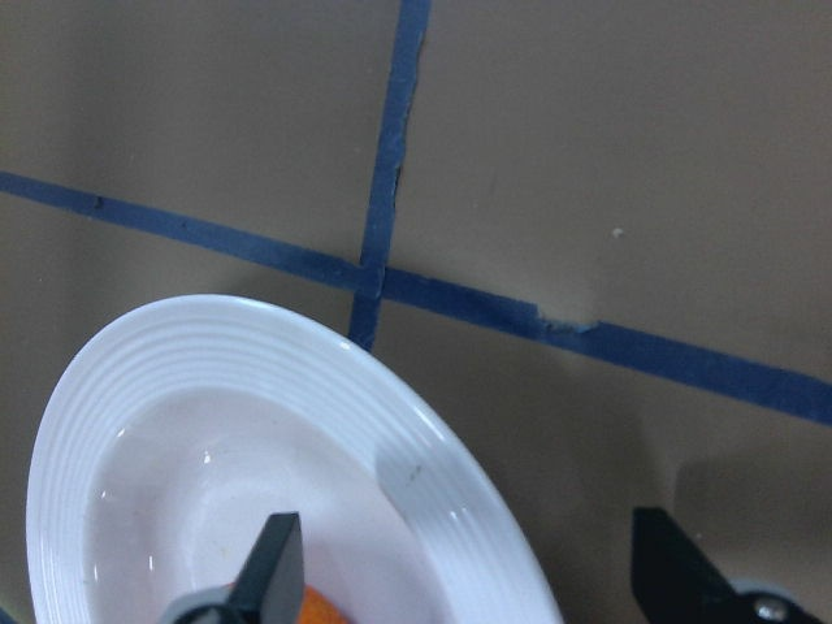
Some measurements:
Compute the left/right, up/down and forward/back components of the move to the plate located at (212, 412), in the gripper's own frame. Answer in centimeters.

Move 8.0 cm left, 2.0 cm up and 4.1 cm forward.

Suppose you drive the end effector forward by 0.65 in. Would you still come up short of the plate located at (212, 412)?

yep

